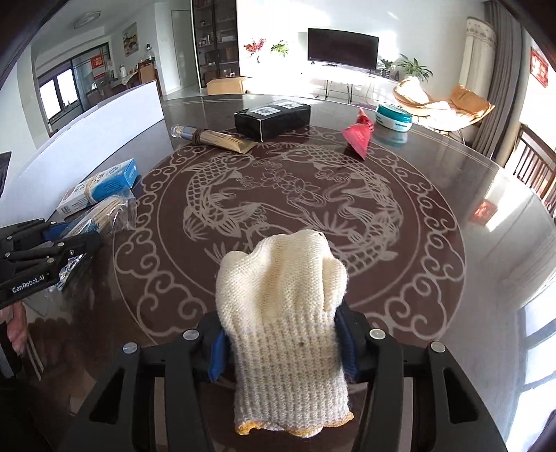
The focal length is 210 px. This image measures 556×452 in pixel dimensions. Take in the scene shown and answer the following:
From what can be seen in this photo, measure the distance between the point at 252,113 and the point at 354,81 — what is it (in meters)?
2.51

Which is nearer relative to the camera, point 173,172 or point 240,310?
point 240,310

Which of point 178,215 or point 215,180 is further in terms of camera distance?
point 215,180

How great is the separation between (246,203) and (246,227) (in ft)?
0.09

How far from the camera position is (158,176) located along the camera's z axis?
0.22m

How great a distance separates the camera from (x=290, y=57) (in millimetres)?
2026

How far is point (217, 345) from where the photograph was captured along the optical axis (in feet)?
0.24

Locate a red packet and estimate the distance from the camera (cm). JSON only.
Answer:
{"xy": [358, 134], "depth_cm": 23.1}

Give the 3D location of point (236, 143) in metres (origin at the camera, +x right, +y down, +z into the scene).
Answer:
(-0.058, -0.120, 0.247)

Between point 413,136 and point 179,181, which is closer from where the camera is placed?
point 179,181

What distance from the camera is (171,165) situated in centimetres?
23.6

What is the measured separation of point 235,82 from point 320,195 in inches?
113.04

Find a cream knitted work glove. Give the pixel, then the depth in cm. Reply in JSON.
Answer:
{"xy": [281, 306], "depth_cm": 8.9}

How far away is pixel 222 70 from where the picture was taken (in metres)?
2.39

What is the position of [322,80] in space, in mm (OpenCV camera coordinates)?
(494, -1919, 2045)

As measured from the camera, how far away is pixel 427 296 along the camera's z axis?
12.5 centimetres

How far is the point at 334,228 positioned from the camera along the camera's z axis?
0.542 ft

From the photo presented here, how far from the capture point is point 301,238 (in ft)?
0.37

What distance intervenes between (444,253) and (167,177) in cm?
29.5

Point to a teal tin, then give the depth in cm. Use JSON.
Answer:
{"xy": [394, 118], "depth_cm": 29.6}
